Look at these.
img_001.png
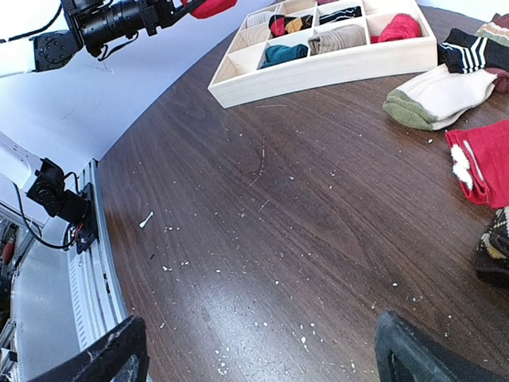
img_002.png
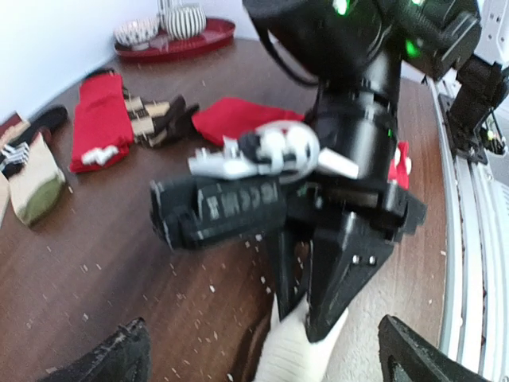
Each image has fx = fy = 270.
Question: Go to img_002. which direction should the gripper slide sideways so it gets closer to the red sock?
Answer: Left.

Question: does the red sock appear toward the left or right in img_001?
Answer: Right.

